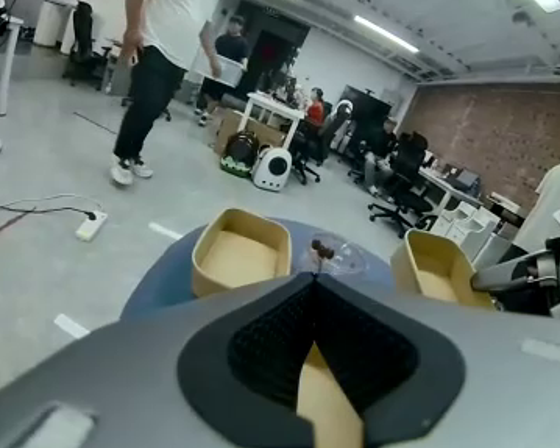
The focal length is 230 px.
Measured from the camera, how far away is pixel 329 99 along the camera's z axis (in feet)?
14.720

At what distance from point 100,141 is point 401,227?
3.085 m

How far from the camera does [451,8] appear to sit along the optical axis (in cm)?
164.4

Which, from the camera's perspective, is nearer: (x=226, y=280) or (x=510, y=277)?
(x=510, y=277)

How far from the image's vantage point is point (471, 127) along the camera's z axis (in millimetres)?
2671

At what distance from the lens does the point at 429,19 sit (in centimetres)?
212.5

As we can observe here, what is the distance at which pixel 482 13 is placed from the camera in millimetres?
1394

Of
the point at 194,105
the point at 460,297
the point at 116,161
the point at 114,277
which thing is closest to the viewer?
the point at 460,297

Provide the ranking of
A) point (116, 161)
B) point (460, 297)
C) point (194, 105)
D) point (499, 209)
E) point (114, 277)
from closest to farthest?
point (460, 297) → point (114, 277) → point (116, 161) → point (499, 209) → point (194, 105)

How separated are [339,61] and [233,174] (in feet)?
12.271

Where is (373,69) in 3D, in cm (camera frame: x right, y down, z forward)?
(192.9, -315.9, 394.5)

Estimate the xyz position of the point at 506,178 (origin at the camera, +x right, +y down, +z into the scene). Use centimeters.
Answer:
(265.0, -38.1, 203.4)

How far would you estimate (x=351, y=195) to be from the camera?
3084 millimetres

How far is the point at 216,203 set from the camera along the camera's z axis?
5.602 ft

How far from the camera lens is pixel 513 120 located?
193.6 cm

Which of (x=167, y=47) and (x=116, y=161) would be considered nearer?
(x=167, y=47)

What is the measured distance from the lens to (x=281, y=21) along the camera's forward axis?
12.801ft

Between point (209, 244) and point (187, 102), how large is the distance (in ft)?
14.573

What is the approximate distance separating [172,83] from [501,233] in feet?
9.502

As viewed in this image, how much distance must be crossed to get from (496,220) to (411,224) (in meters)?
0.963

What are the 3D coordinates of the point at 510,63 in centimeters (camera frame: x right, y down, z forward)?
(335.2, -213.4, 192.3)

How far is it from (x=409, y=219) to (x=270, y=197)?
1929 millimetres

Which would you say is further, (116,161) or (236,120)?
(236,120)
